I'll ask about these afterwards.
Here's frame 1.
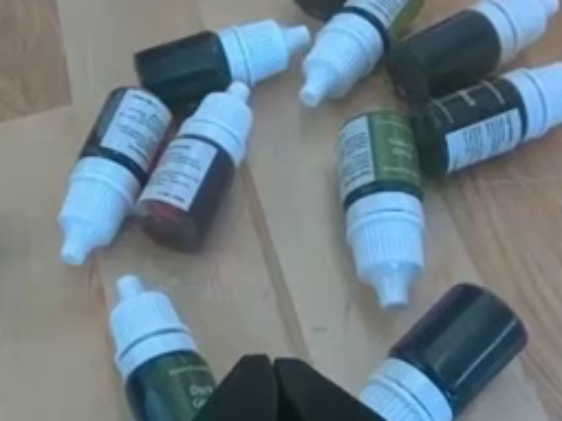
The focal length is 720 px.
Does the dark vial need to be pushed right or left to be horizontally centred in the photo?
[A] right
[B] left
[A]

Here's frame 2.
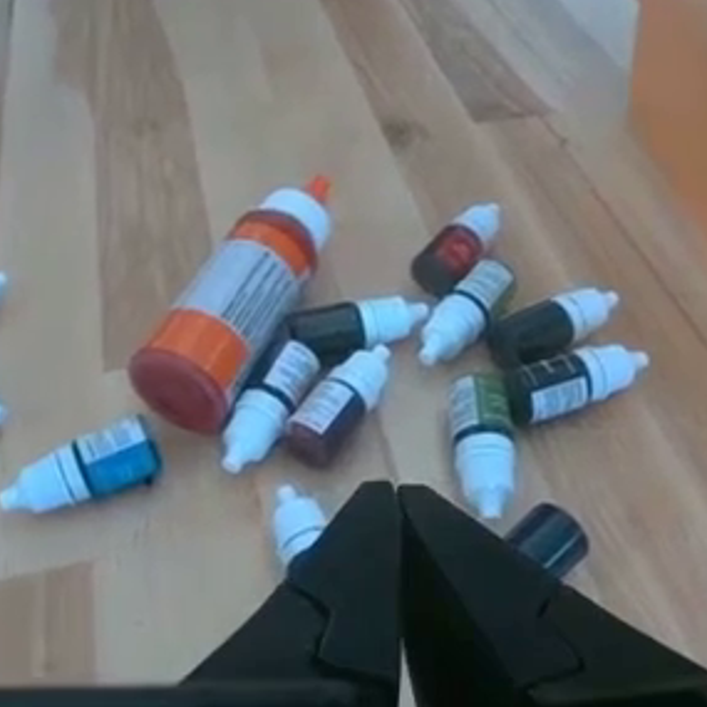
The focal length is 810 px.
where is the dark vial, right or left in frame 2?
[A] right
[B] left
[A]

